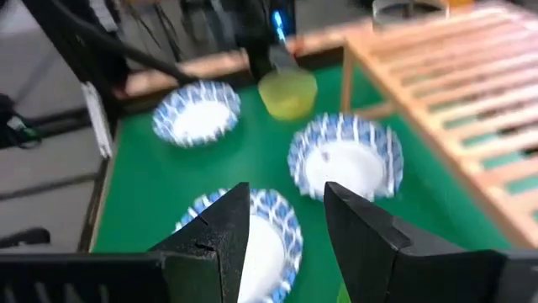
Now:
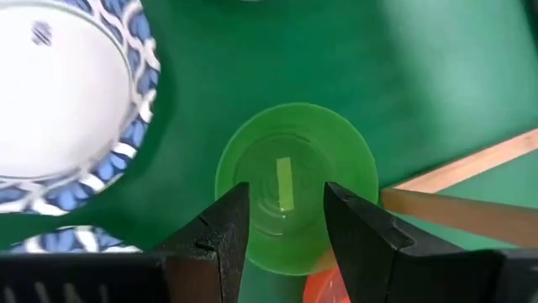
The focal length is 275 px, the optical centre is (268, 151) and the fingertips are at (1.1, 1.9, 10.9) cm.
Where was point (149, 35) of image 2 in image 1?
[298, 226]
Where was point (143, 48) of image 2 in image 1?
[295, 232]
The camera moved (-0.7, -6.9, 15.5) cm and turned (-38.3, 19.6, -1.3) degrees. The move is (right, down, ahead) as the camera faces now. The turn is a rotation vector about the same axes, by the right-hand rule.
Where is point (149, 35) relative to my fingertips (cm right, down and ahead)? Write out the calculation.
Match in image 1: (298, 226)
Lens distortion: small
With the camera's turn undone = (298, 226) rotated by (38.3, -19.6, 1.3) degrees = (198, 31)
Parallax in x = 198 - 149 = 49 px
Pixels from centre = 198 - 268 = -70 px
Depth = (focal length * move right - pixels from centre * move ahead) / parallax = (275 * (-0.7) - (-70) * 15.5) / 49 = (-192.5 - (-1085)) / 49 = 892.5 / 49 = 18.2 cm
Right of the camera ≈ -8.0 cm
Down from the camera ≈ -7.7 cm
From the fingertips = (right, down, depth) - fingertips = (-8.0, -7.7, 18.2) - (1.1, 1.9, 10.9) = (-9.1, -9.6, 7.3) cm
If I closed now, would that point be between the fingertips? no
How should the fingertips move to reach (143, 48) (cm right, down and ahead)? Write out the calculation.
Match in image 1: (295, 232)
Lens distortion: small
With the camera's turn undone = (295, 232) rotated by (38.3, -19.6, 1.3) degrees = (195, 37)
Parallax in x = 195 - 143 = 52 px
Pixels from centre = 195 - 268 = -73 px
Depth = (focal length * move right - pixels from centre * move ahead) / parallax = (275 * (-0.7) - (-73) * 15.5) / 52 = (-192.5 - (-1131.5)) / 52 = 939 / 52 = 18.1 cm
Right of the camera = (x - centre x) * depth / focal length = (143 - 268) * 18.1 / 275 = -8.2 cm
Down from the camera = (y - centre y) * depth / focal length = (48 - 151) * 18.1 / 275 = -6.8 cm
From the fingertips = (right, down, depth) - fingertips = (-8.2, -6.8, 18.1) - (1.1, 1.9, 10.9) = (-9.3, -8.7, 7.2) cm
If I closed now, would that point be between the fingertips? no
